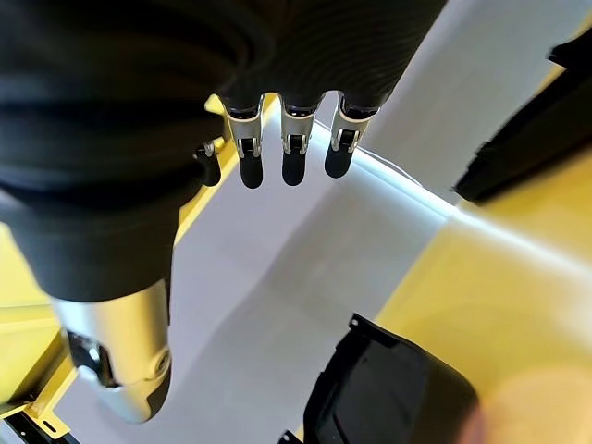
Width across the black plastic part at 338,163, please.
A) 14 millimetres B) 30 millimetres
A
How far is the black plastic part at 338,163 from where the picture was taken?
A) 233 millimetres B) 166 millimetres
B
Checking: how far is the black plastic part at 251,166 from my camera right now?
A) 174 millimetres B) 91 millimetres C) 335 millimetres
A
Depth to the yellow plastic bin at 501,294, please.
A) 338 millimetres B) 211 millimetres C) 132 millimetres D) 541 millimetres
B
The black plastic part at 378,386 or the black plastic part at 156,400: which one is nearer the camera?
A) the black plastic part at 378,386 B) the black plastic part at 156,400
B
